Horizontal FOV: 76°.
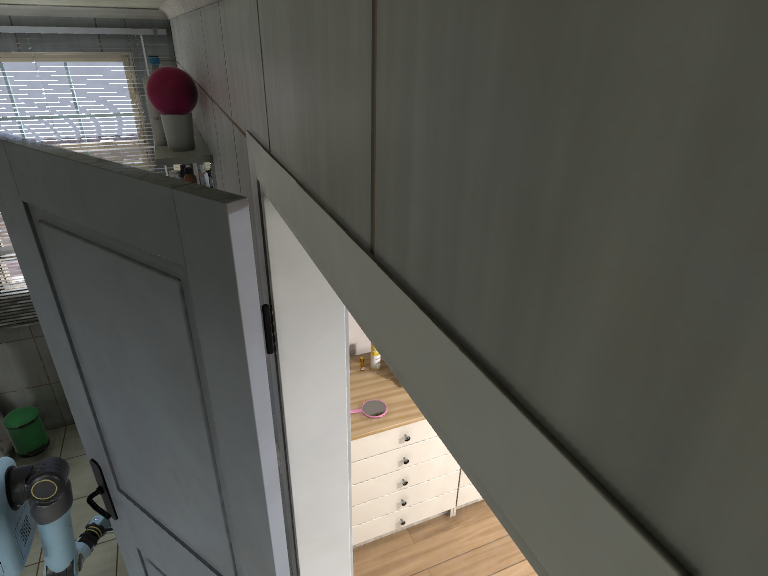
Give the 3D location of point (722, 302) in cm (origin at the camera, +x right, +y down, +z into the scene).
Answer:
(8.0, 0.3, 11.6)

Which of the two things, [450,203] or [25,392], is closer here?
[450,203]

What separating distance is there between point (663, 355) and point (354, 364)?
2323 mm

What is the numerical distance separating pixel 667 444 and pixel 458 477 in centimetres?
244.8

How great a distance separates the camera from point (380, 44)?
0.866 feet

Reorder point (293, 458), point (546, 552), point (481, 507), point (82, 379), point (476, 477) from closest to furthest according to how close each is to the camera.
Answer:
point (546, 552) → point (476, 477) → point (293, 458) → point (82, 379) → point (481, 507)

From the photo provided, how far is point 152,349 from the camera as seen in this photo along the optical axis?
972mm

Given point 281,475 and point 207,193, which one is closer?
point 207,193

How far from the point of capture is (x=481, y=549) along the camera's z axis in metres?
2.402

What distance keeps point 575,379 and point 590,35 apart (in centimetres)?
10.6

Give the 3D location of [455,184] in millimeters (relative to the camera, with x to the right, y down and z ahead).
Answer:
(31, -46, 217)

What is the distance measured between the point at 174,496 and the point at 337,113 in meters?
1.179

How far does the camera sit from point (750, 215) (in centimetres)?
10.7

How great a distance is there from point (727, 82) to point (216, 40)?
962 millimetres

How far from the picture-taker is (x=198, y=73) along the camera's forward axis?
137.7 centimetres

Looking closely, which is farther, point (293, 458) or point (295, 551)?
point (295, 551)

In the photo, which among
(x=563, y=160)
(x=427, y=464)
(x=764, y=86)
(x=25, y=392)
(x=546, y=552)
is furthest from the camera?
(x=25, y=392)

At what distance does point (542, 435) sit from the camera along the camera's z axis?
18.3cm

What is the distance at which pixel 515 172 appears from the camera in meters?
0.178

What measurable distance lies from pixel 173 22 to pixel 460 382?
95.81 inches

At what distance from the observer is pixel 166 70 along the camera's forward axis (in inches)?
51.57

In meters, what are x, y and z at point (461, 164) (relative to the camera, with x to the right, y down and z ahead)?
(0.033, -0.053, 0.210)

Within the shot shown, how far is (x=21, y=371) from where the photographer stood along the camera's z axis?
9.356ft
